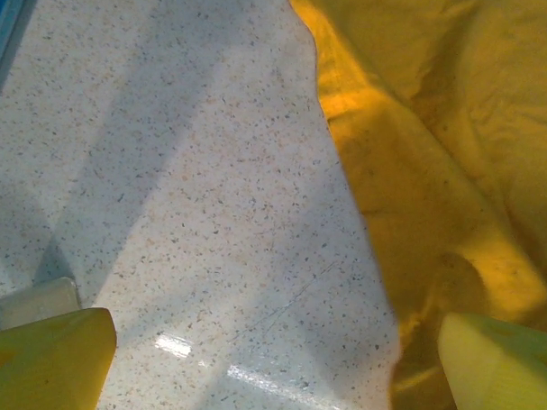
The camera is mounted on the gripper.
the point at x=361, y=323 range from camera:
30 centimeters.
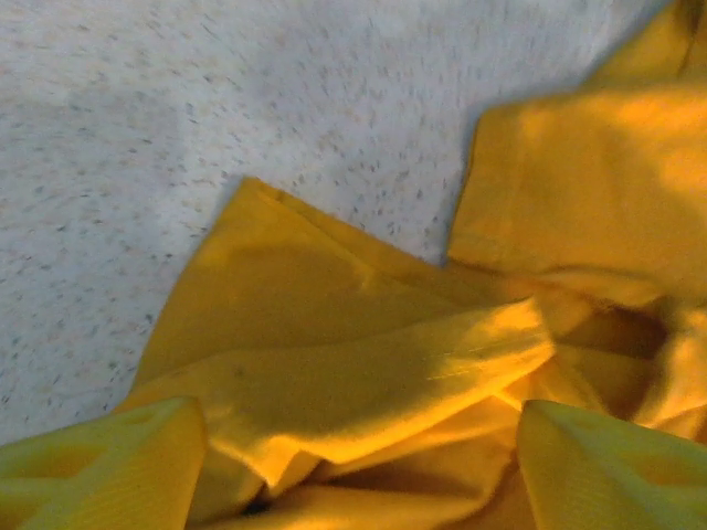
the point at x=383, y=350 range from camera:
15 centimeters.
